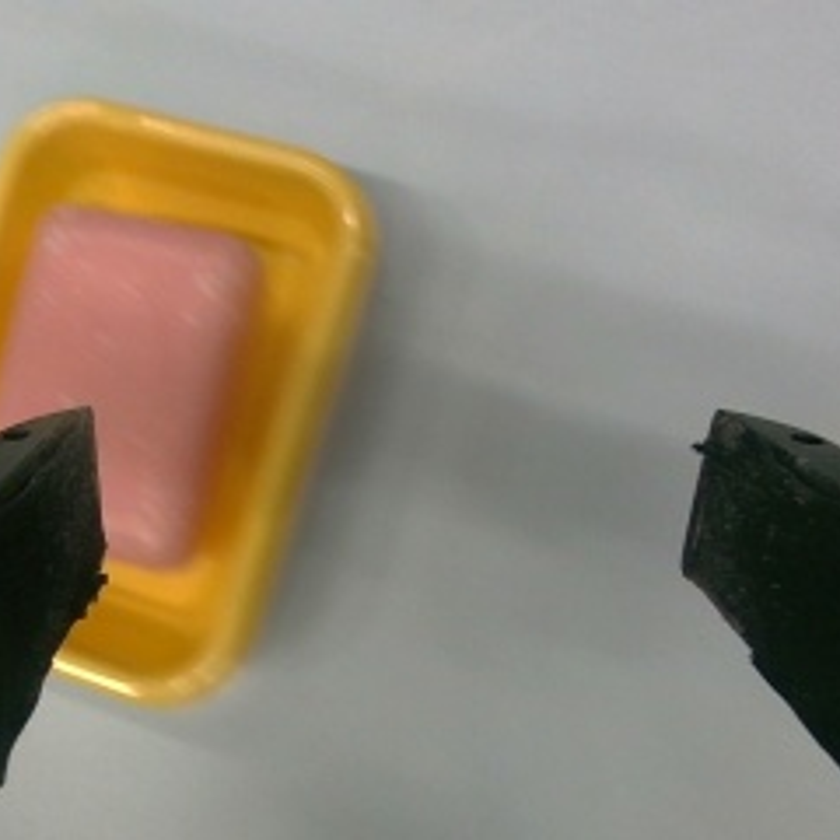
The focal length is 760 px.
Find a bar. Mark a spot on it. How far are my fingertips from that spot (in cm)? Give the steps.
Where the fingertips would meet: pixel (377, 463), depth ≈ 11.2 cm
Bar: pixel (127, 376), depth ≈ 16.5 cm
Ahead = object depth - fingertip depth = 16.5 - 11.2 = 5.3 cm
Right of the fingertips ≈ -5.0 cm
Down from the fingertips ≈ -1.6 cm
Total distance = √(ahead² + right² + down²) = √(5.3² + (-5.0)² + (-1.6)²) = 7.5 cm
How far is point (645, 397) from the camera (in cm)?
19.4
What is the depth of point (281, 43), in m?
0.22
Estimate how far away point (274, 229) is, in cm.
19.3
